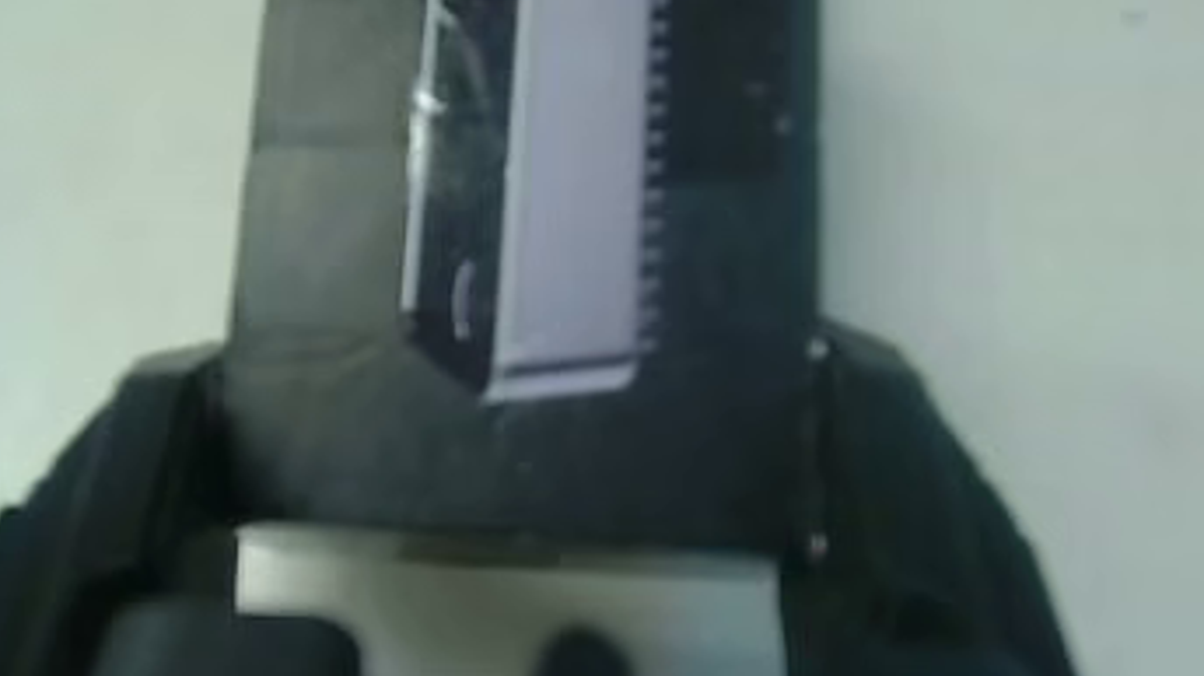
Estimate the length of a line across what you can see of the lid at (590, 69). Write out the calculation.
Physical size ≈ 5.5 cm
Edge pixels: (259, 59), (812, 76)
Size in pixels = √((812 − 259)² + (76 − 59)²) = 553 px
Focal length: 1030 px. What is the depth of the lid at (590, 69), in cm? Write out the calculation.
Depth = focal length × physical size / size in pixels = 1030 × 5.5 / 553 = 10.2 cm
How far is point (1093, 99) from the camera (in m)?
0.17
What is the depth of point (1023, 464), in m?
0.14
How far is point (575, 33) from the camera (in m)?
0.10
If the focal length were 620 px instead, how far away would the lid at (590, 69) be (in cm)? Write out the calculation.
Depth = focal length × physical size / size in pixels = 620 × 5.5 / 553 = 6.2 cm
